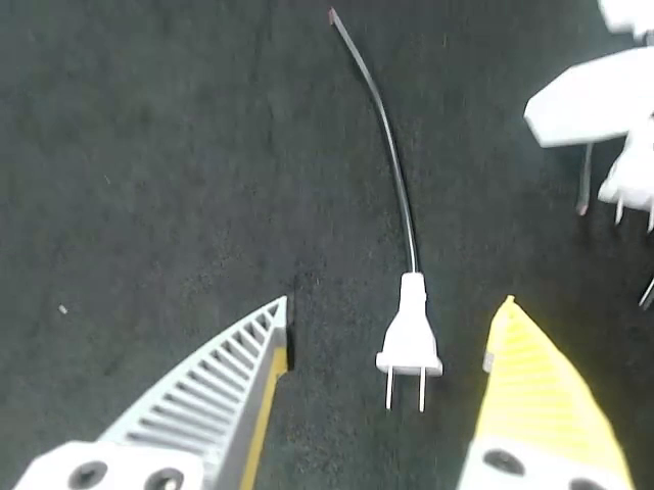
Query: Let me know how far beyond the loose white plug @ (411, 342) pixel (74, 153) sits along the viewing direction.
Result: About 5.0 cm
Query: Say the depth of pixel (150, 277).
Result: About 20.9 cm
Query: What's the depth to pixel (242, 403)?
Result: About 9.2 cm
